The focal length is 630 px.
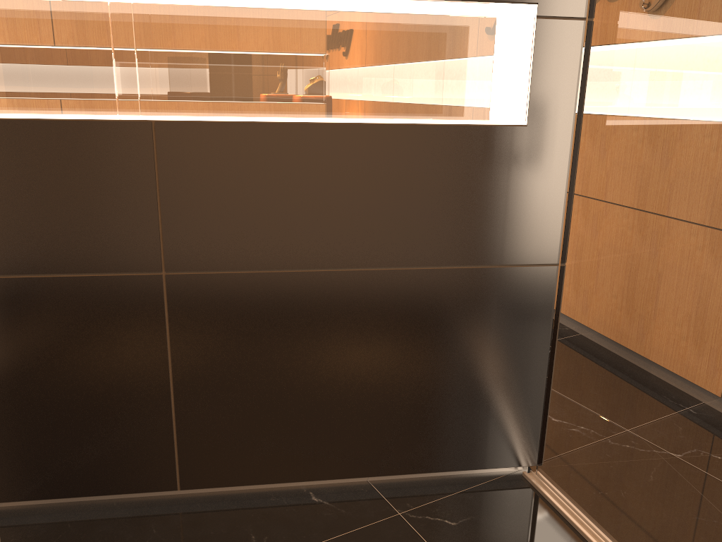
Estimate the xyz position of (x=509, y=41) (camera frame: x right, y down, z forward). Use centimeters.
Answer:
(51, -79, 214)

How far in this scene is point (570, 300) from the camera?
234cm

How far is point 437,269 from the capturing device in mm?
2331

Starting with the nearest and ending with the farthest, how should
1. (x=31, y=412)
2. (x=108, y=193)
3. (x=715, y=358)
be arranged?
(x=715, y=358) < (x=108, y=193) < (x=31, y=412)

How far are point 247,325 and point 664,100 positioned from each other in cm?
155

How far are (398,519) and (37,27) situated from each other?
2.09 meters

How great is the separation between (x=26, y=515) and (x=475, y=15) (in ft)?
7.98

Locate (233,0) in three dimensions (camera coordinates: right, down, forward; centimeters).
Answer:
(-40, -86, 198)

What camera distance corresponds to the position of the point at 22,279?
2.12m

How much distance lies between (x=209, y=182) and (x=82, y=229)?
46 centimetres

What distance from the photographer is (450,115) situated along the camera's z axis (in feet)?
7.16

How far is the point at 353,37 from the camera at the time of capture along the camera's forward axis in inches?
81.3

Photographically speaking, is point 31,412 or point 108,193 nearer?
point 108,193

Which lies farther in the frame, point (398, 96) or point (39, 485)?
point (39, 485)

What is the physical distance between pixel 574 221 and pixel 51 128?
1.82 meters

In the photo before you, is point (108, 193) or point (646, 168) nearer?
point (646, 168)

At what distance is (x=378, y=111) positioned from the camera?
2.14 metres

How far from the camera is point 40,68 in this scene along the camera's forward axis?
6.42 ft

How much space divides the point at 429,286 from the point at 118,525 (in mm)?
1448

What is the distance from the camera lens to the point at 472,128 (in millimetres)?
2203

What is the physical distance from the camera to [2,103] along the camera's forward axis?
1.97m

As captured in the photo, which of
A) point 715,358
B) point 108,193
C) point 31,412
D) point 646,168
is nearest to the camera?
point 715,358

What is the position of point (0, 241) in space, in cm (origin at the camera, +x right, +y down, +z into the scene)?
(-120, -10, 208)
